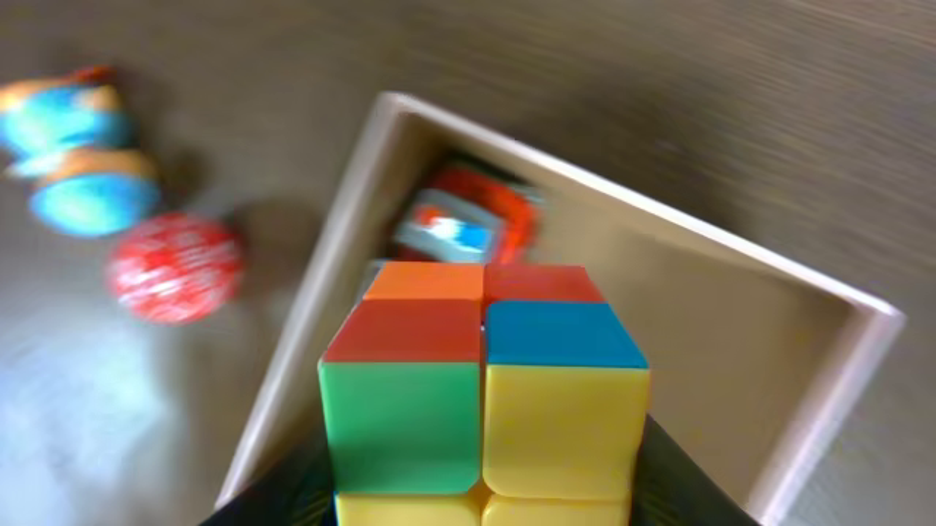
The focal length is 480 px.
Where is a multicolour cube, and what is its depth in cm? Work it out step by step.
Location: (486, 373)
Opposite edges: (322, 393), (647, 393)
Span in the image = 647 - 322 = 325 px
Real span ≈ 5.1 cm
Depth = focal length · real span / span in the image = 480 · 5.1 / 325 = 7.5 cm
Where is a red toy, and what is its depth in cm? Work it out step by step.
Location: (177, 265)
Opposite edges: (174, 214), (174, 322)
Span in the image = 322 - 214 = 108 px
Real span ≈ 6.1 cm
Depth = focal length · real span / span in the image = 480 · 6.1 / 108 = 27.1 cm
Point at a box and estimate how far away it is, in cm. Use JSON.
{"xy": [762, 336], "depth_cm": 25.0}
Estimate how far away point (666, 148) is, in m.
0.257
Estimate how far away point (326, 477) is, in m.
0.069
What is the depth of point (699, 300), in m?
0.256
